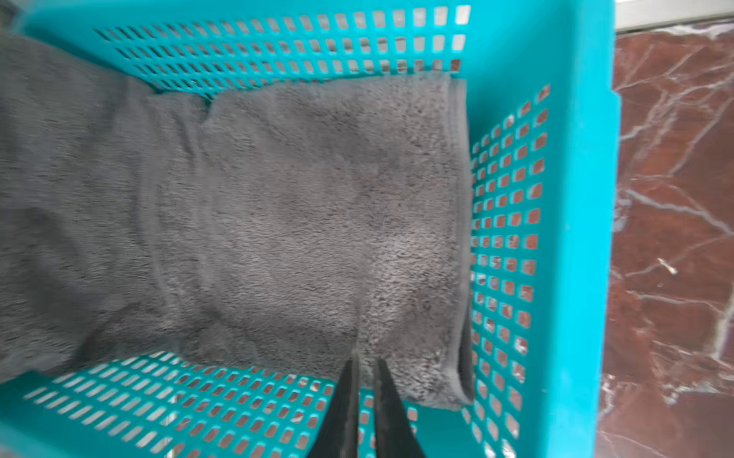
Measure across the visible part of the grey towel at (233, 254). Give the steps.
True size ≈ 18.8 cm
Endpoints: (226, 365), (244, 92)
Size in pixels = √((244 − 226)² + (365 − 92)²) = 274 px
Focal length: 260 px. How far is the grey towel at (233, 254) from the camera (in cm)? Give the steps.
Distance = focal length × true size ÷ size in pixels = 260 × 18.8 ÷ 274 = 17.8 cm
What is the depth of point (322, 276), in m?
0.170
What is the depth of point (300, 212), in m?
0.172
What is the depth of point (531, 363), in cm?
10.0
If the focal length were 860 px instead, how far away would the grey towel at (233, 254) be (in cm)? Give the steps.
Distance = focal length × true size ÷ size in pixels = 860 × 18.8 ÷ 274 = 59.0 cm
